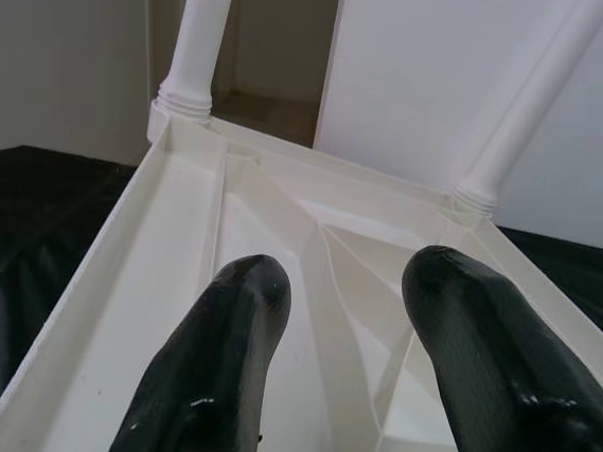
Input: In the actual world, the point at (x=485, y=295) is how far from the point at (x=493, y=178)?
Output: 444 millimetres
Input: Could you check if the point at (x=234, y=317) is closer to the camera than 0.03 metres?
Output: no
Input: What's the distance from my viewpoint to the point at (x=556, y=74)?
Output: 445 millimetres
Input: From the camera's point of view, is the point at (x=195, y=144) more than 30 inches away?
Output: no
